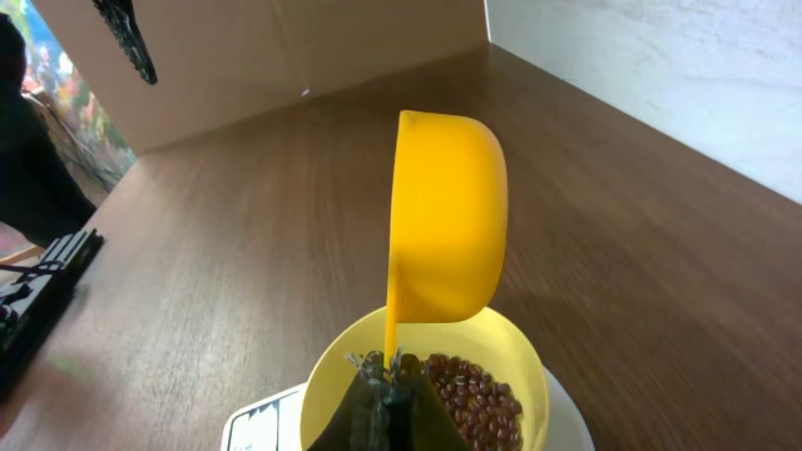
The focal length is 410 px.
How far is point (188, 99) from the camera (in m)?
0.84
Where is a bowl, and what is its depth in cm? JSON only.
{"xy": [483, 338], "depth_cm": 22.9}
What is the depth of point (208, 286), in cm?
44.3
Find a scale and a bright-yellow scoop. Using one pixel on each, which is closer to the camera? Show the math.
Scale: at (263, 426), depth: about 27.2 cm
Bright-yellow scoop: at (449, 176), depth: about 10.2 cm
Compare the depths: 10.2 < 27.2
Answer: bright-yellow scoop
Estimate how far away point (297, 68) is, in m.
0.84
